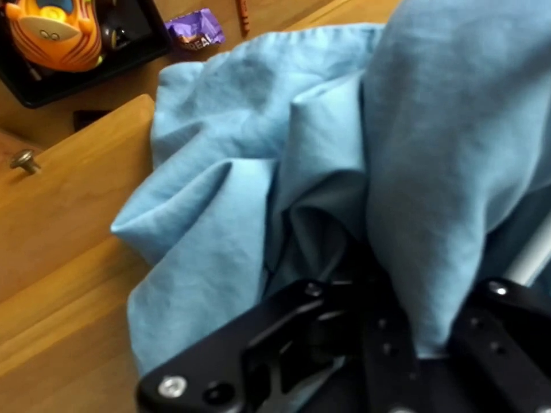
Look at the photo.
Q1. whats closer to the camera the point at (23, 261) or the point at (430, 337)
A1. point at (430, 337)

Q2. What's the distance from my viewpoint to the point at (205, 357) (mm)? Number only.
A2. 95

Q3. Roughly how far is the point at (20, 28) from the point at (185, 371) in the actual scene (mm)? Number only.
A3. 438

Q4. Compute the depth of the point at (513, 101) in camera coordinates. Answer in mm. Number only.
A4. 95

